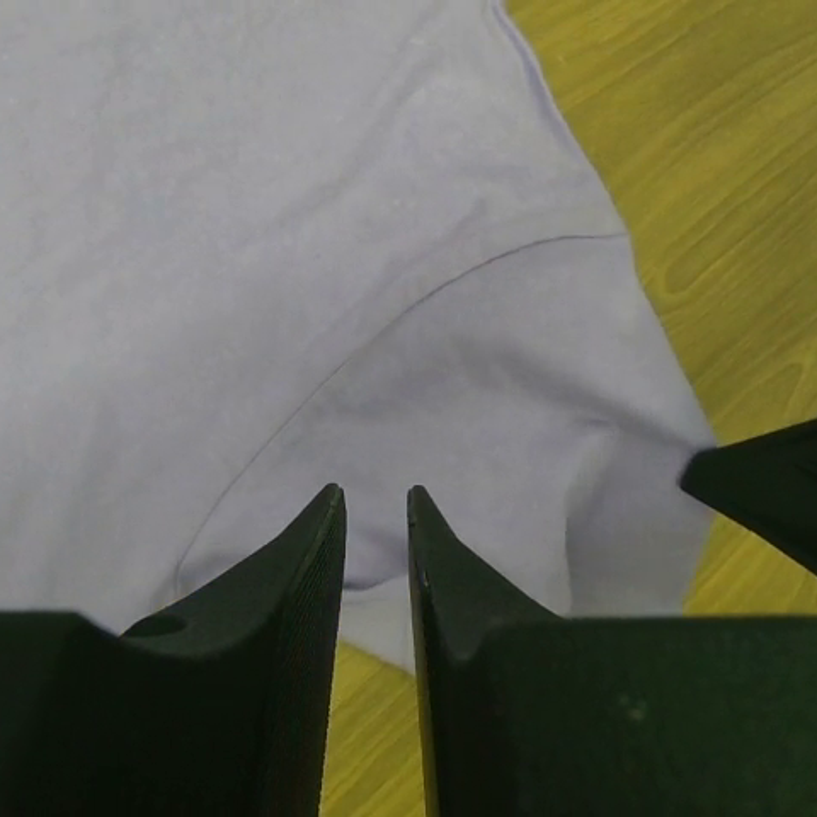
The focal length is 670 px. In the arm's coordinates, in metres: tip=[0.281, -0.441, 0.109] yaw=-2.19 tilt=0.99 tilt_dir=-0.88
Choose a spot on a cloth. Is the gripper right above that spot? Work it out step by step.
Cloth: pixel (201, 262)
Going straight down, the gripper lands at: (288, 487)
Offset right in the image ≈ -0.031 m
Offset up in the image ≈ 0.075 m
Image right, in the arm's axes = (cos(yaw), sin(yaw)) = (cos(-2.19), sin(-2.19)) = (-0.580, -0.814)
Image up, in the arm's axes = (-sin(yaw), cos(yaw)) = (0.814, -0.580)
Move = offset right × image right + offset up × image up = -0.031 × (-0.580, -0.814) + 0.075 × (0.814, -0.580) = (0.079, -0.018) m
Target = tip + move = (0.281, -0.441) + (0.079, -0.018) = (0.360, -0.459) m
Length of the move = √(0.079² + (-0.018)²) = 0.081 m
Lined up (within 0.02 m)? 0.081 ≥ 0.02, so no
